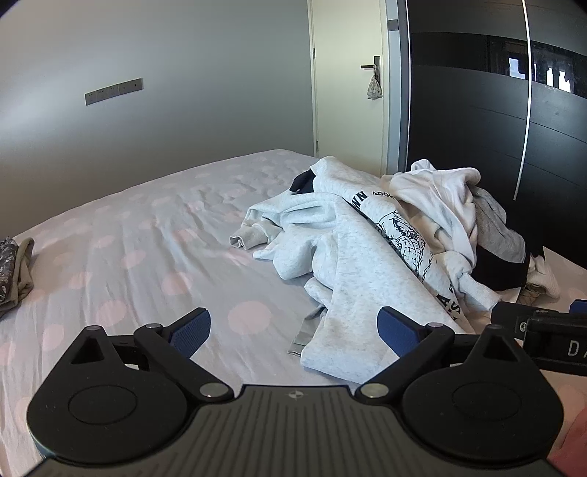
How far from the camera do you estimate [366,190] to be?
36.0 cm

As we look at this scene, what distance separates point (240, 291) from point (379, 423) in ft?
1.404

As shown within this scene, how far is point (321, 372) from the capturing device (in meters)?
0.319

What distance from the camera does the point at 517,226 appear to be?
1.203 meters

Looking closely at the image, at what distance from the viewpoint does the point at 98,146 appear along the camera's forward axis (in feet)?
4.520

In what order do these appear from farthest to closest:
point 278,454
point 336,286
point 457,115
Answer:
point 457,115, point 336,286, point 278,454

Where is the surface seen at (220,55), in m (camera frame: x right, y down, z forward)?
(-0.576, -1.399, 1.593)

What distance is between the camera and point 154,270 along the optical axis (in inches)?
20.04

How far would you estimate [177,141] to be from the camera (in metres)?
1.703

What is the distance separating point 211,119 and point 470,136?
1764mm

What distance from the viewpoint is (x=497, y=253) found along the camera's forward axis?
319 millimetres

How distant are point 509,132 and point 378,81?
0.948 meters

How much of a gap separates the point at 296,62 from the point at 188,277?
2.182 metres

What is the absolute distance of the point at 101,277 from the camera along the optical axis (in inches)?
19.01

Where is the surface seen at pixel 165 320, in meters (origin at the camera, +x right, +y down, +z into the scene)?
(-0.218, 0.125, 0.396)

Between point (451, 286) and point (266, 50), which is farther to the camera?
point (266, 50)

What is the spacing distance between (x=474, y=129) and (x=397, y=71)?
24.60 inches

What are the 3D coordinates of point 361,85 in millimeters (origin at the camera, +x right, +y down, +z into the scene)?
(468, -1171, 1717)

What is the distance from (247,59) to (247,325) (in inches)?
81.23

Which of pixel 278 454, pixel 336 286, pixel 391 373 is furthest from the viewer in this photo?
pixel 336 286

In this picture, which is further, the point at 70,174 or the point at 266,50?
the point at 266,50

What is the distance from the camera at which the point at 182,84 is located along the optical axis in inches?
61.03

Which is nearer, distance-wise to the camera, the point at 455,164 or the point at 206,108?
the point at 455,164
